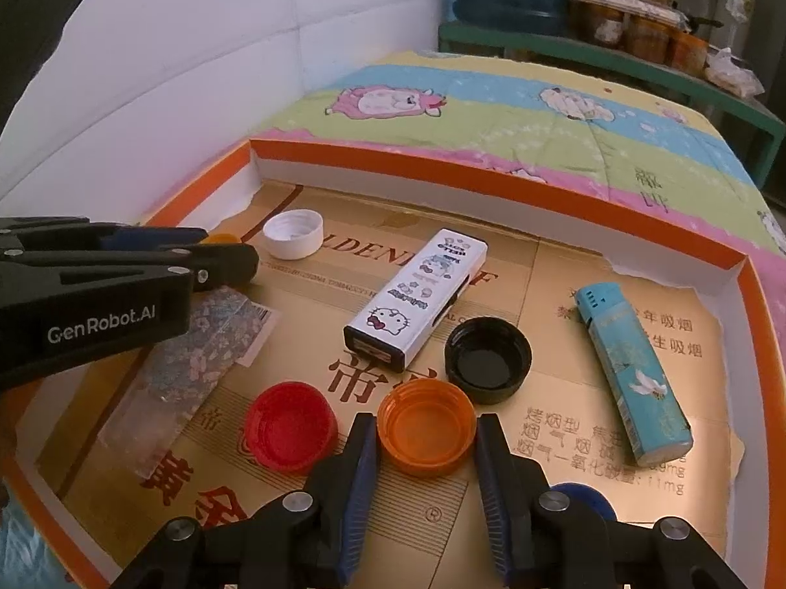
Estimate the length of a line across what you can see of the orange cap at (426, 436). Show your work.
True span ≈ 3.1 cm
Opposite edges: (426, 378), (426, 476)
Span in the image = 476 − 378 = 98 px
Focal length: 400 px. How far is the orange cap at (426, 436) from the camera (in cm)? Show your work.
Distance = focal length × true span ÷ span in the image = 400 × 3.1 ÷ 98 = 12.7 cm
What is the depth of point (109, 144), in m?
0.192
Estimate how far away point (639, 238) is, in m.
0.179
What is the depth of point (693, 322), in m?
0.164
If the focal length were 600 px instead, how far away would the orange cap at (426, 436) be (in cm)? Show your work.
Distance = focal length × true span ÷ span in the image = 600 × 3.1 ÷ 98 = 19.0 cm
